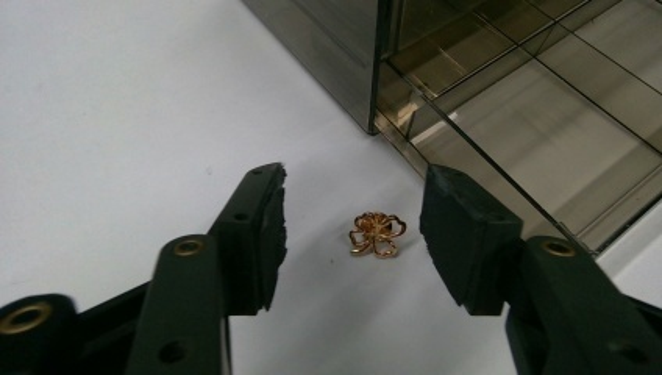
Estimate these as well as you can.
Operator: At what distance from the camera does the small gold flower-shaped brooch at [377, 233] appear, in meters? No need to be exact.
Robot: I'd say 0.11 m.
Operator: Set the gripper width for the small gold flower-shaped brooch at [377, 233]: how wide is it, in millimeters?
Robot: Close to 16 mm.
